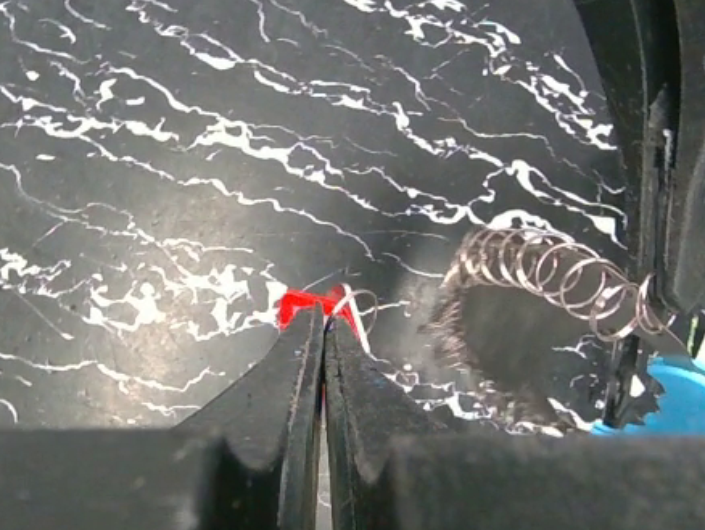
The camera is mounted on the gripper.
<question>please estimate depth for the spot at pixel (303, 87)
(in cm)</question>
<answer>Around 45.1cm</answer>
<question>Give the depth of the spot at pixel (591, 89) relative to the camera. (in cm)</question>
<answer>Around 51.8cm</answer>
<question>Quick check: how far is the spot at pixel (303, 87) from the spot at pixel (419, 47) in cm?</question>
<answer>Around 10.2cm</answer>
<question>Measure the spot at pixel (591, 89) to the spot at pixel (636, 403), straight line. (in cm)</question>
<answer>Around 24.9cm</answer>
